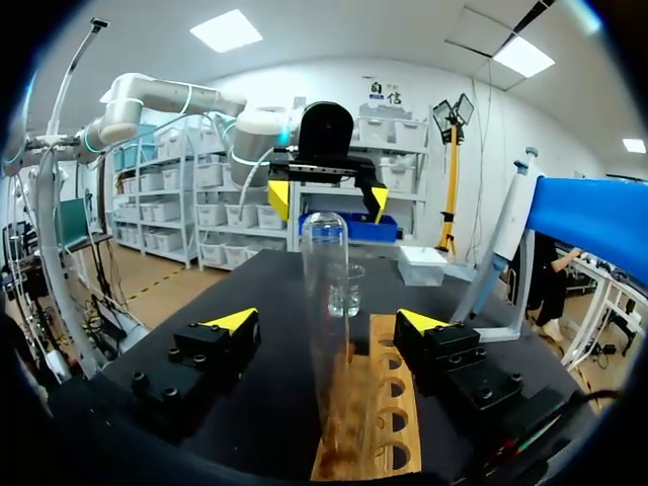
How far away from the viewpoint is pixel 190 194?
90.46 inches

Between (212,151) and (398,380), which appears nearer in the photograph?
(398,380)

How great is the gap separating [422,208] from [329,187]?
41.61 inches

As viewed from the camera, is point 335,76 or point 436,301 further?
point 335,76

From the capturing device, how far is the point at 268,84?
2104 millimetres

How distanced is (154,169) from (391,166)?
3446 millimetres

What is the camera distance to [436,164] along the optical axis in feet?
6.680

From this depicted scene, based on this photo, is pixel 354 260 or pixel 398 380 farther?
pixel 354 260

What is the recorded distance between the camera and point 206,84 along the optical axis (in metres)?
2.185

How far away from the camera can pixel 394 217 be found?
2276mm

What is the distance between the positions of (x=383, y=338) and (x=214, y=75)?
349.3 centimetres

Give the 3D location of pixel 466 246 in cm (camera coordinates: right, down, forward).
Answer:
(161.4, 11.3, 213.2)

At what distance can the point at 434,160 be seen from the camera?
2.030 metres

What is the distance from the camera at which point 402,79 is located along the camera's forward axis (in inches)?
73.77

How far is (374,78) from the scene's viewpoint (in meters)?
1.924

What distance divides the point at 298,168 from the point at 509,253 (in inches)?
10.87

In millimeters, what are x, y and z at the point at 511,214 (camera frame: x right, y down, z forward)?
(210, -26, 177)

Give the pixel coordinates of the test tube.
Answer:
(326,324)
